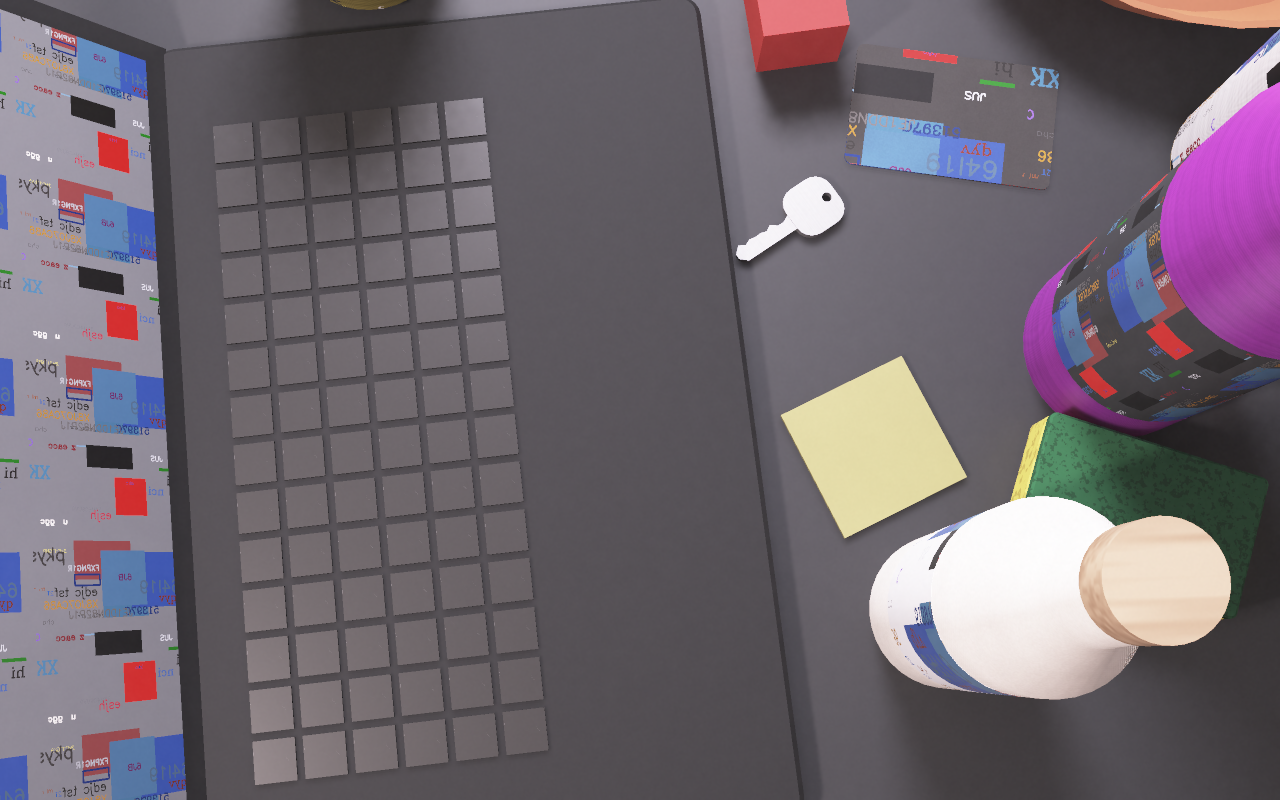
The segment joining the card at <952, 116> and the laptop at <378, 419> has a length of 269mm.
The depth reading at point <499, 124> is 573mm.
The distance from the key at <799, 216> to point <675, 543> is 145mm.
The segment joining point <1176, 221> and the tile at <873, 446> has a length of 178mm.
